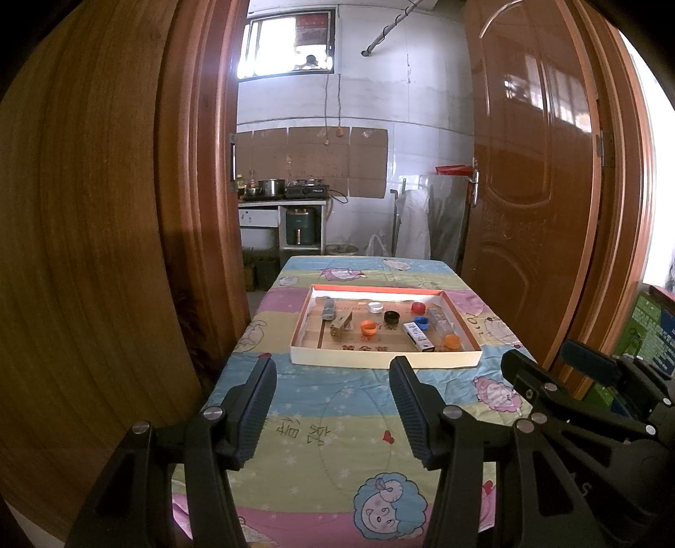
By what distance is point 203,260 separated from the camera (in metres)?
0.328

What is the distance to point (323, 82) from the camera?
5.800 ft

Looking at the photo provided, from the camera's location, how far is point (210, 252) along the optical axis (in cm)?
34.1

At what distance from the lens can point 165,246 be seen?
29.8cm

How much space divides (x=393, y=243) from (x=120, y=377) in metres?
2.242

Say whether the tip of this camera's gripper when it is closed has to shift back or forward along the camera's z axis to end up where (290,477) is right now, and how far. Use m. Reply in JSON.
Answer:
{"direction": "forward", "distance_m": 0.083}

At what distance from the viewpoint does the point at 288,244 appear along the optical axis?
2.017 meters

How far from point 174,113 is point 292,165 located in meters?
2.122

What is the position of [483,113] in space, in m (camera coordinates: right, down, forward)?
(0.717, -0.876, 0.861)

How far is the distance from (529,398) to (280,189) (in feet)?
6.742

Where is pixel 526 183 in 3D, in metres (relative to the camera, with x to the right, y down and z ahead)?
(0.677, -0.393, 0.664)

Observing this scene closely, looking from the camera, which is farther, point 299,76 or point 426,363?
point 299,76

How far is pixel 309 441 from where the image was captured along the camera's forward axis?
259mm

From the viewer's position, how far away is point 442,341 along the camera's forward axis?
432 mm

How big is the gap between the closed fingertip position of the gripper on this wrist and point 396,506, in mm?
188

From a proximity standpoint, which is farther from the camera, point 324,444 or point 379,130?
point 379,130

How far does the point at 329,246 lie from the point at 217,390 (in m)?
2.070

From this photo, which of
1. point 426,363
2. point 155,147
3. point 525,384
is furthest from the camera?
point 426,363

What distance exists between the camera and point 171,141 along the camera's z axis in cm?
23.8

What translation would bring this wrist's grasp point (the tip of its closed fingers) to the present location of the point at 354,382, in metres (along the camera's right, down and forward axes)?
(0.027, 0.088, 0.217)

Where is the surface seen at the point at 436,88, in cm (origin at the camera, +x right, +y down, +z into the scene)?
(95.7, -195.4, 172.3)

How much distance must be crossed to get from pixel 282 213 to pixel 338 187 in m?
0.656

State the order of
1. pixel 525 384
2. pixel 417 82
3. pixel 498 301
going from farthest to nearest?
pixel 417 82 > pixel 498 301 > pixel 525 384

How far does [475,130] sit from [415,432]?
1.455 metres

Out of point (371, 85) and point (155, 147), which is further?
point (371, 85)

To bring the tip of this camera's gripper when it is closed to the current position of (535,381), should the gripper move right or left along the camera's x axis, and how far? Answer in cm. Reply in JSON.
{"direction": "right", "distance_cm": 9.9}

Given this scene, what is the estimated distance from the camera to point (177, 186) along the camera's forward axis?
26.6 cm
